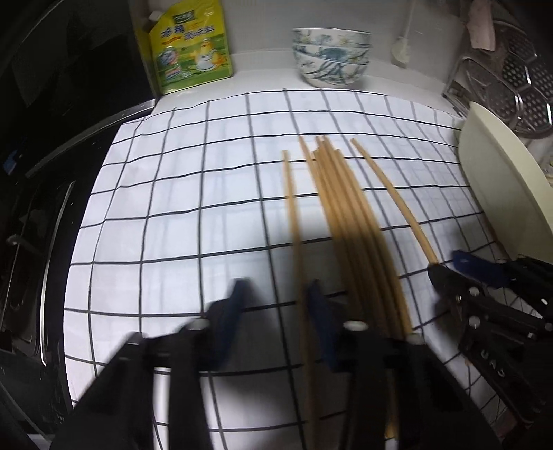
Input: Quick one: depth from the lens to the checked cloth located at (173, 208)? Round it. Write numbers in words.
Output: Fifteen centimetres
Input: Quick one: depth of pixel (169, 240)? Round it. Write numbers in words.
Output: Fourteen centimetres
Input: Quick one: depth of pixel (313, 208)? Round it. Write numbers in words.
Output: Sixteen centimetres
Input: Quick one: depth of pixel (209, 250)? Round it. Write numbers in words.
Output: Fourteen centimetres
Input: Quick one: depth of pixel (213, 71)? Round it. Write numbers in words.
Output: Twenty-six centimetres
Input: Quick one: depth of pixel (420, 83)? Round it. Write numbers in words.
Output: Thirty-two centimetres
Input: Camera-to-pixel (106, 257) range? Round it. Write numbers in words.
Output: Thirteen centimetres
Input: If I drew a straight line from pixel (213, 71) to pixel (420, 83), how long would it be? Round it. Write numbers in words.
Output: Forty-seven centimetres
